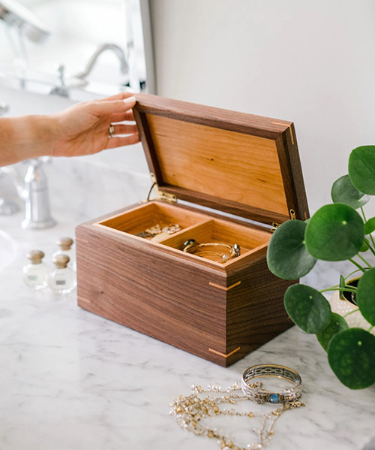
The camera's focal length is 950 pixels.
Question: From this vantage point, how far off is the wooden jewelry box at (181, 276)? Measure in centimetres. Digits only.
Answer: 104.2

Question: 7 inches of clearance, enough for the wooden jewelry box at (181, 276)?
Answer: No.

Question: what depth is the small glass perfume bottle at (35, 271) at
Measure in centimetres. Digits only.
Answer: 122.0

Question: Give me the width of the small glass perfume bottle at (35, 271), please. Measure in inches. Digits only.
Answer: 1.3

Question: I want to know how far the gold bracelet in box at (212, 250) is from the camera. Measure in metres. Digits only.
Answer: 1.155

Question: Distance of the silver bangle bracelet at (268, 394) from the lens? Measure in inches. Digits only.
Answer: 38.7

